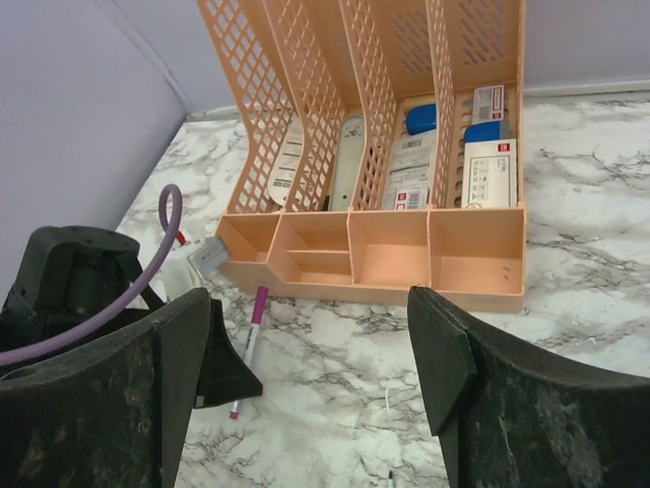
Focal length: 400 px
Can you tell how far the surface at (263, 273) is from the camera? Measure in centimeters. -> 44 centimetres
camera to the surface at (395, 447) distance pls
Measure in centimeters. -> 36 centimetres
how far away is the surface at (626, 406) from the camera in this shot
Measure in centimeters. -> 5 centimetres
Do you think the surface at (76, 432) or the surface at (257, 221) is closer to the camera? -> The surface at (76, 432)
